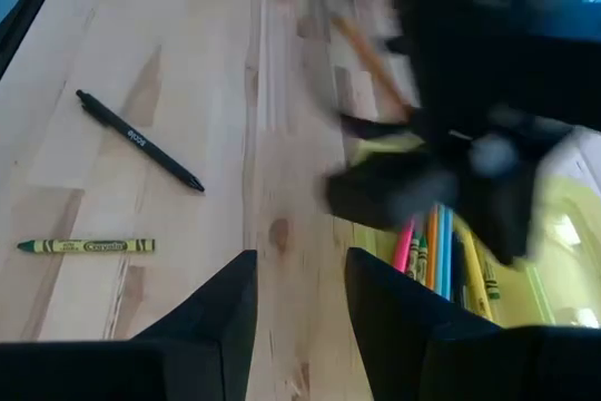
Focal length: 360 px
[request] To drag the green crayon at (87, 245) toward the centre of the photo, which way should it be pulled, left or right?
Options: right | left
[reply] right
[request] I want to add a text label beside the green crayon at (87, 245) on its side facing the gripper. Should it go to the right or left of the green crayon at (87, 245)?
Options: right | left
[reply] right
